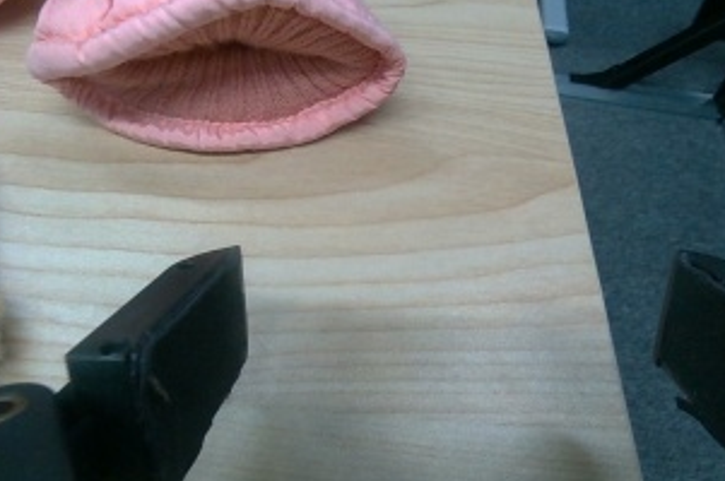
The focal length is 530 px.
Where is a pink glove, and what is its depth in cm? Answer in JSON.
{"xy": [213, 56], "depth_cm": 15.1}
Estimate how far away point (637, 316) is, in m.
0.86
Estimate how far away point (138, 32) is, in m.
0.12
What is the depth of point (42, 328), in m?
0.12
